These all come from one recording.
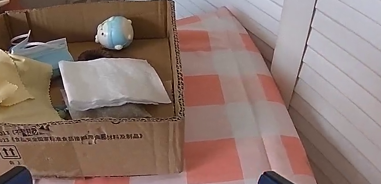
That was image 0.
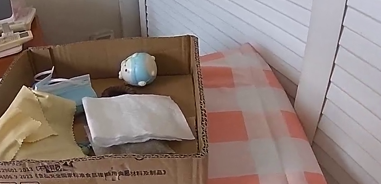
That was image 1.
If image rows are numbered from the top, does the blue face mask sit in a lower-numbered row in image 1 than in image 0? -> no
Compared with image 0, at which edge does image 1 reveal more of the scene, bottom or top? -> top
